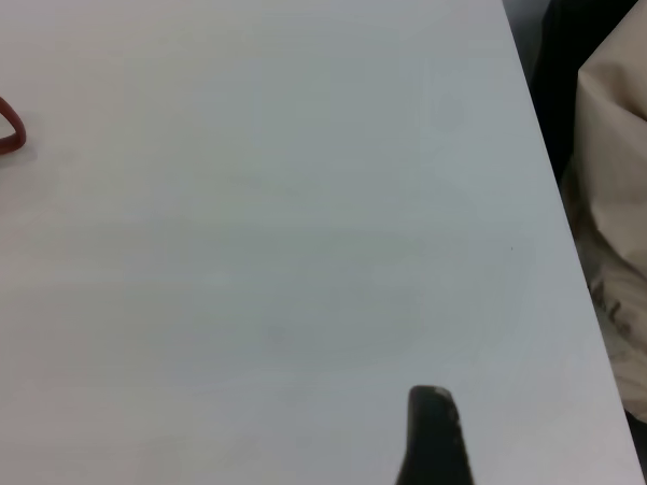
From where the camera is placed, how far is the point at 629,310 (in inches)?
26.42

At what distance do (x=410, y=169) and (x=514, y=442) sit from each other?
24.6cm

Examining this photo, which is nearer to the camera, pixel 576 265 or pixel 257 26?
pixel 576 265

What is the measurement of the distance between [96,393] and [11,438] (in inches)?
2.33

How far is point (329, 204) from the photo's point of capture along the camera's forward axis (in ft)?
1.83

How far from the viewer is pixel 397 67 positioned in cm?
64.8

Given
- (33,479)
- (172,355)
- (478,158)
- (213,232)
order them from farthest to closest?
(478,158) → (213,232) → (172,355) → (33,479)

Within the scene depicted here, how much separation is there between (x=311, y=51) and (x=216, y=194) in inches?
7.48

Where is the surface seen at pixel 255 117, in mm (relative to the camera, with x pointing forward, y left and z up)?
(596, 61, 113)

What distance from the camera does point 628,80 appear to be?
65.8 centimetres

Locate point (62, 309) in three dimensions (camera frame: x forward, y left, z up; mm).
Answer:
(487, 193, -50)

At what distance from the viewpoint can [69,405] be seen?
45.4 centimetres

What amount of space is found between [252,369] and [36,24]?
0.39m

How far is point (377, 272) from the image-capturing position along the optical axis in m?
0.53

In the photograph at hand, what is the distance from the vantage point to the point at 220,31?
0.64 metres

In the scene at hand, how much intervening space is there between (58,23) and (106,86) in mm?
90

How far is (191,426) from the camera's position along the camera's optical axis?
0.46 m

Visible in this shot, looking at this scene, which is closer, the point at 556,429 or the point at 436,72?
the point at 556,429

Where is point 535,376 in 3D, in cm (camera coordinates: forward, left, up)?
(50.4, -16.3, -10.3)

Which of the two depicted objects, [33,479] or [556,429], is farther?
[556,429]

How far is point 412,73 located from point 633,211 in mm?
265

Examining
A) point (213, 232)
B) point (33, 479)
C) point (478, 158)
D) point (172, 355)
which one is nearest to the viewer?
point (33, 479)

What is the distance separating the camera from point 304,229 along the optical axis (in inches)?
21.43
